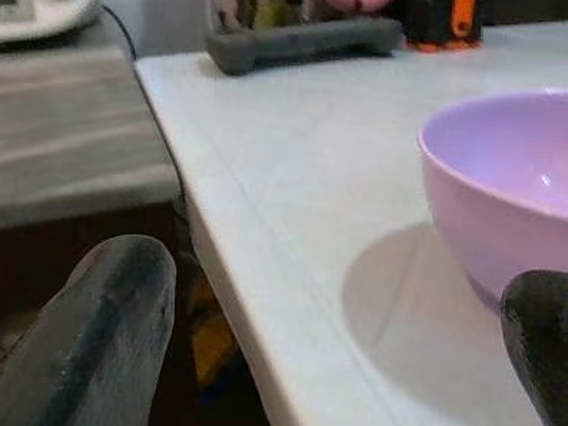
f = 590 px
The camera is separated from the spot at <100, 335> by 2.7 inches.
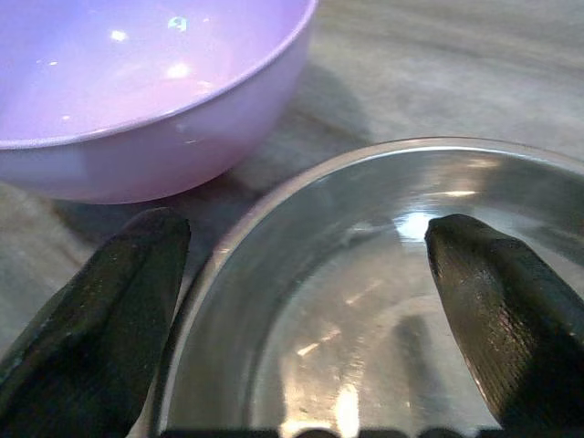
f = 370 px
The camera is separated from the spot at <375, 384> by 4.2 inches.
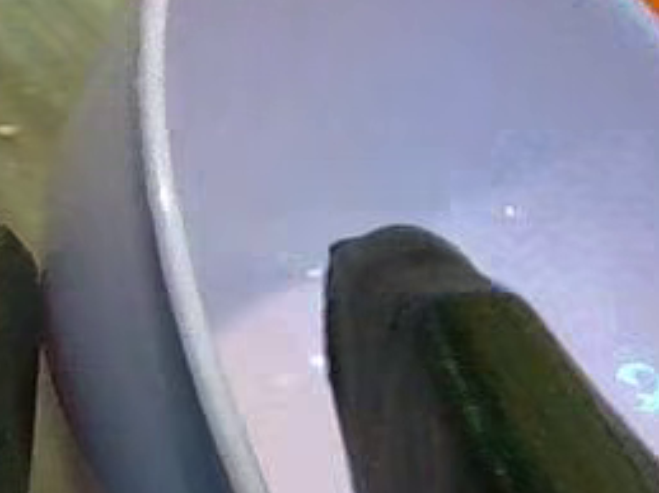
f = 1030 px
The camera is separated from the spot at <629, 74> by 7.2 inches.
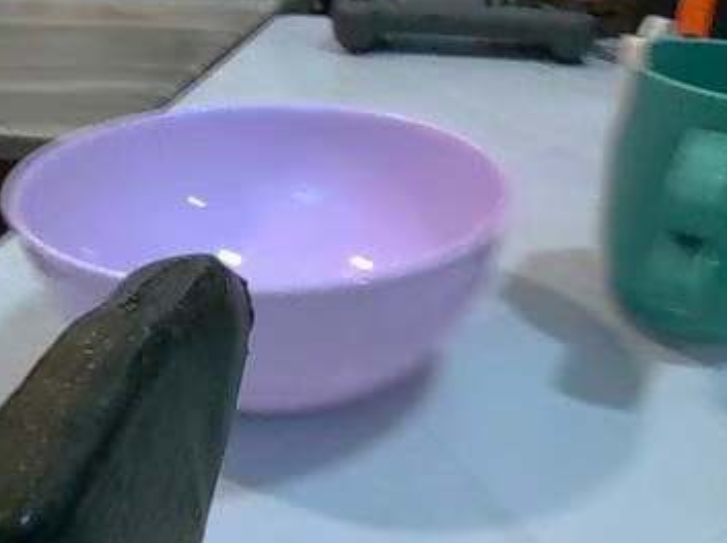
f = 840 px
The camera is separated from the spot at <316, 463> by 9.2 inches.
